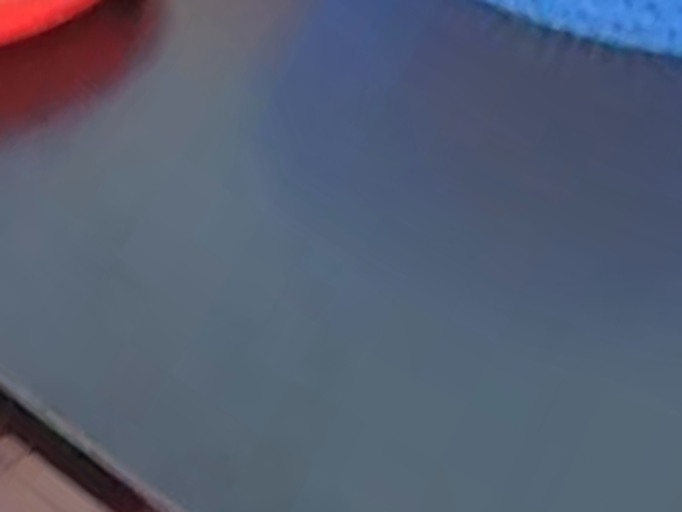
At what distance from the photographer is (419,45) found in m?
0.535

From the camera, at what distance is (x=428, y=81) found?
21.15 inches

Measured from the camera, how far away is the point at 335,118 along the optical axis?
644 mm

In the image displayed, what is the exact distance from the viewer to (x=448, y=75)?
20.33 inches

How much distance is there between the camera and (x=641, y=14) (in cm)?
41.5

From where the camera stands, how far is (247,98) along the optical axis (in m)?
0.686

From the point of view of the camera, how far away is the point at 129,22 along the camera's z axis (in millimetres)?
410

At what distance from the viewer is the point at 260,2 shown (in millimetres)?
649
